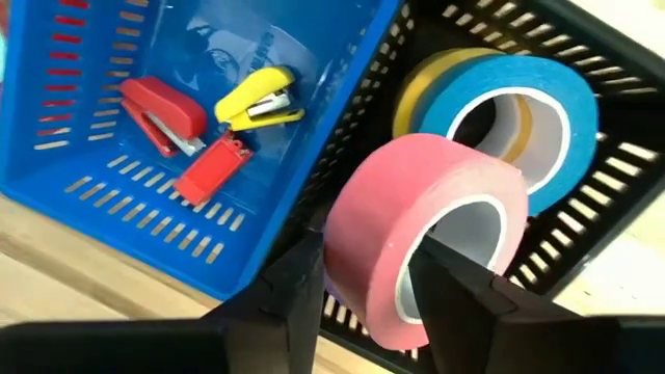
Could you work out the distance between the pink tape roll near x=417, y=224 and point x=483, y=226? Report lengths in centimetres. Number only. 3.6
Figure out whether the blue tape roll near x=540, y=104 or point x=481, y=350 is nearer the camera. point x=481, y=350
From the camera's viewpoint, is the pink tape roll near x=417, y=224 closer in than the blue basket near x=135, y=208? yes
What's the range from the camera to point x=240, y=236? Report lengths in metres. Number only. 0.175
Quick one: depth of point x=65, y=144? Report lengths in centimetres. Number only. 15.5
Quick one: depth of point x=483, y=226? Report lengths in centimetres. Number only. 10.6
